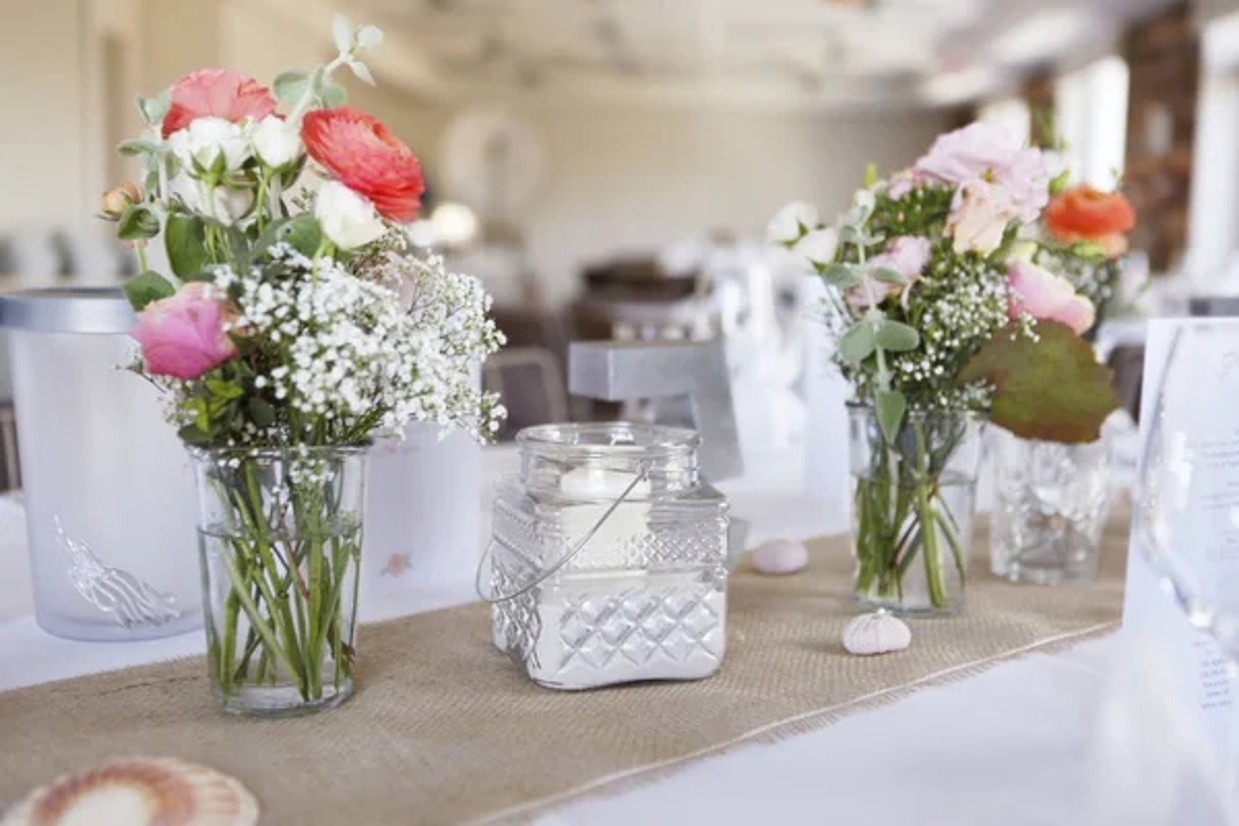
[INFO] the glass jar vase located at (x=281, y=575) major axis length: 10.7 centimeters
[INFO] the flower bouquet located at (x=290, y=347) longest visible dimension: 25.2 centimeters
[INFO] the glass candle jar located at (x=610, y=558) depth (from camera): 76.1 centimeters
